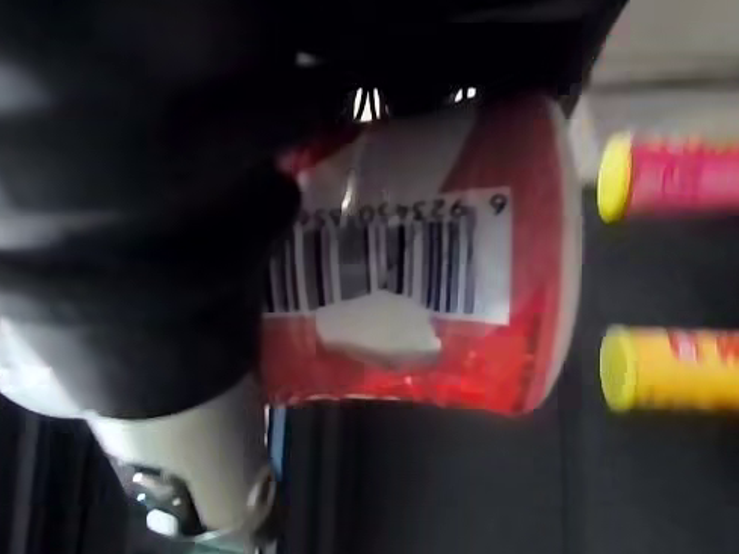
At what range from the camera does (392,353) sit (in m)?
0.085

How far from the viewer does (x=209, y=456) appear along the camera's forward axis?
3.03 inches

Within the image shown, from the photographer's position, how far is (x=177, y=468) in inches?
3.02

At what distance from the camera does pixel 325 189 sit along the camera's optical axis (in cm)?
8.5

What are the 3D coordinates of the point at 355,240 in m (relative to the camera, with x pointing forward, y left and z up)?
(0.085, 0.003, 0.007)

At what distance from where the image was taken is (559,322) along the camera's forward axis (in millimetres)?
83

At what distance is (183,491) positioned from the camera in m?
0.080

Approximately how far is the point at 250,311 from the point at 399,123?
44 millimetres

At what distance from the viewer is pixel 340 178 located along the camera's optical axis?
8.5 centimetres

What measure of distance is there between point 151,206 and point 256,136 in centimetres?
1.5

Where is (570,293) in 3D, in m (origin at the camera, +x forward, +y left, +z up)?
(0.082, -0.034, -0.003)

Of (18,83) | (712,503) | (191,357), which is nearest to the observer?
(18,83)

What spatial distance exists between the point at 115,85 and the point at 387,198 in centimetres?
5.0

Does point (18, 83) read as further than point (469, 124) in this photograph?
No

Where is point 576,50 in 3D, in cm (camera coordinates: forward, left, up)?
(8.4, -3.5, 3.8)

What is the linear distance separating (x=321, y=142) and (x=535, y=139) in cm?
3.7

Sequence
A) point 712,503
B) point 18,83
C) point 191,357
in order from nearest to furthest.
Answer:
point 18,83 → point 191,357 → point 712,503

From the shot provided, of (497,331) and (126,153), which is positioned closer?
(126,153)

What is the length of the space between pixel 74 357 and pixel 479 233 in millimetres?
67

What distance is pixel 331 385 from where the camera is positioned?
0.089m

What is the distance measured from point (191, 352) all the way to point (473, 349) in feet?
0.162

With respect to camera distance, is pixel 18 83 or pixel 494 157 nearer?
pixel 18 83

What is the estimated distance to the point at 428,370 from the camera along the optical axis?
8.6 cm
